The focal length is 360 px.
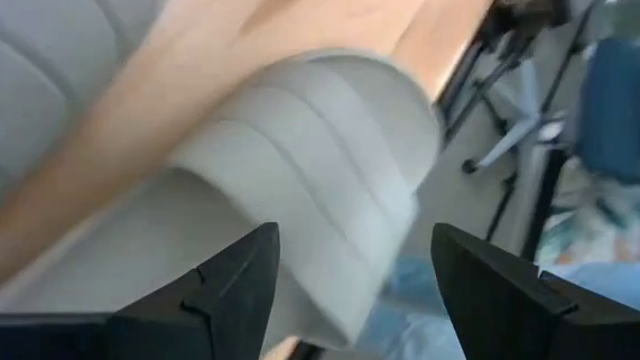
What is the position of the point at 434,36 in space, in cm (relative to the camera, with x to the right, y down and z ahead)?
(8.2, -10.2, 25.5)

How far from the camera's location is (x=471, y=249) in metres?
0.084

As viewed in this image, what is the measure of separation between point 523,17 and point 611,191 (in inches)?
75.34

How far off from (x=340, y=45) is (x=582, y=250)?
6.654 feet

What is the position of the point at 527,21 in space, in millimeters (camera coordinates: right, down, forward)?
(160, -122, 273)

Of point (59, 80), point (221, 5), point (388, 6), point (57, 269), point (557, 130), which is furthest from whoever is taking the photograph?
point (557, 130)

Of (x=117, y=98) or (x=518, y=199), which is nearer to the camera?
(x=117, y=98)

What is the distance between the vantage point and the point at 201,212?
16.5 centimetres

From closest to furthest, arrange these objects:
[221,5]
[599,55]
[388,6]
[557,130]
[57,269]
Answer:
[57,269], [221,5], [388,6], [599,55], [557,130]

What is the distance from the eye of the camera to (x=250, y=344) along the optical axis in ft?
0.259

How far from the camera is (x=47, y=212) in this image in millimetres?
134

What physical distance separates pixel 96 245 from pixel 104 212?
0.014m

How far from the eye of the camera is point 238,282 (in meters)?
0.070

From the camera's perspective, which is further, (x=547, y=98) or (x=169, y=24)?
(x=547, y=98)

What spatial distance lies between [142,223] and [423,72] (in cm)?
20.0

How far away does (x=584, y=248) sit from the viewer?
1726mm

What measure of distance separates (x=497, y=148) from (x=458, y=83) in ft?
4.989

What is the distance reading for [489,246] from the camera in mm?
87

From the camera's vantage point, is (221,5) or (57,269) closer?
(57,269)

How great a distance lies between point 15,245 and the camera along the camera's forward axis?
0.423 feet

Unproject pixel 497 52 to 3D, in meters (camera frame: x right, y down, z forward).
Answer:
(0.145, -0.105, 0.291)

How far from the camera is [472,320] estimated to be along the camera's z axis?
0.082 m
